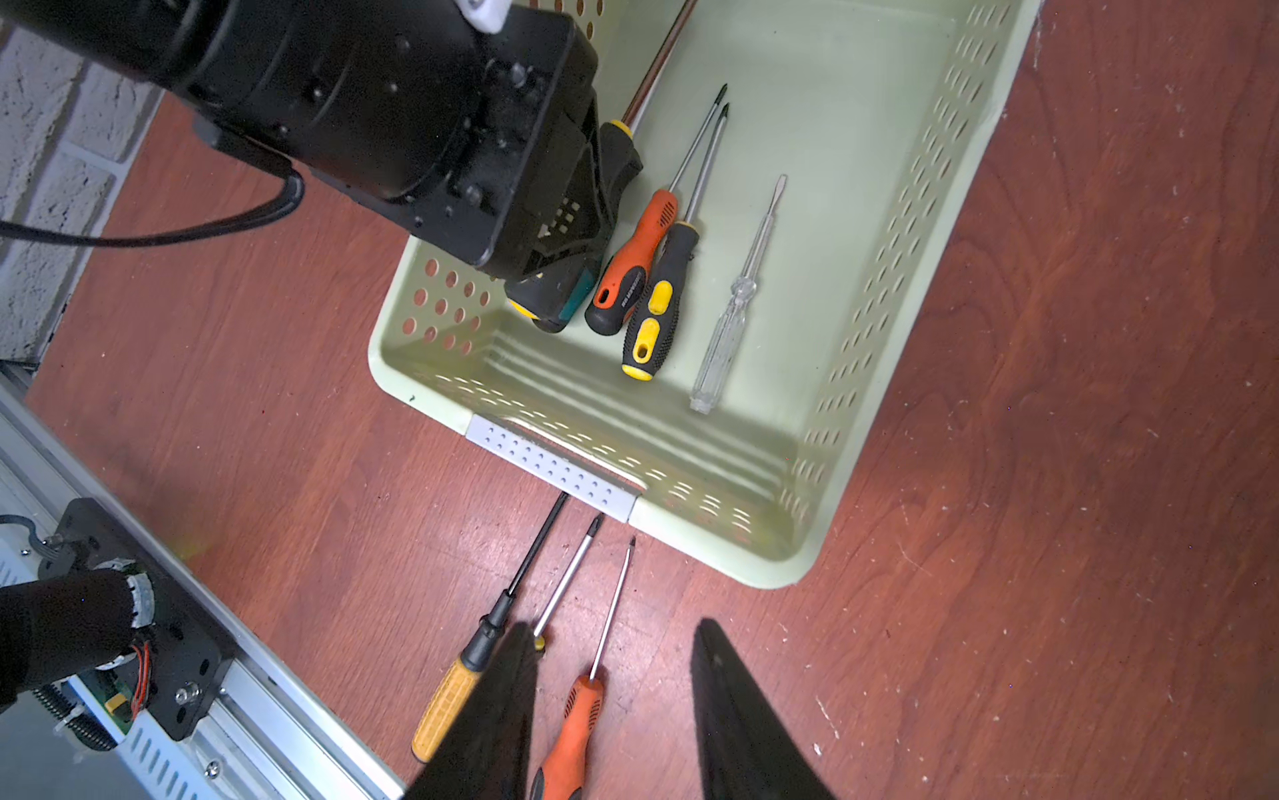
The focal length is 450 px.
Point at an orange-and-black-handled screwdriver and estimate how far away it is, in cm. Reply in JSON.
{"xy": [619, 290], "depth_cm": 24.7}
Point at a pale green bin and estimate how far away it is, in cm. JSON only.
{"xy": [868, 90], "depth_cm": 24.6}
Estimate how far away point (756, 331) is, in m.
0.249
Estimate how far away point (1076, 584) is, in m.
0.204
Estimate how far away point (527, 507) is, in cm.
27.3
